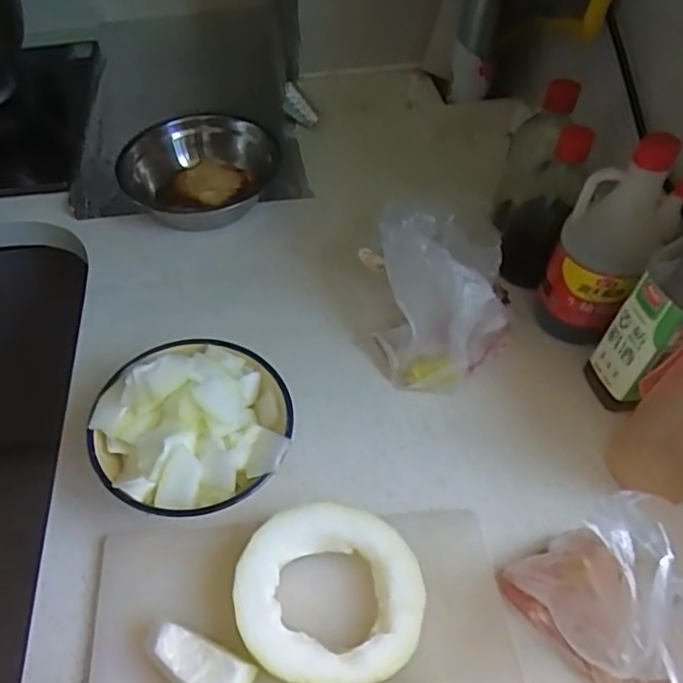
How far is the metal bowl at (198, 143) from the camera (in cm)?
79.3
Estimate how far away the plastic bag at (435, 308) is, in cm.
60.8
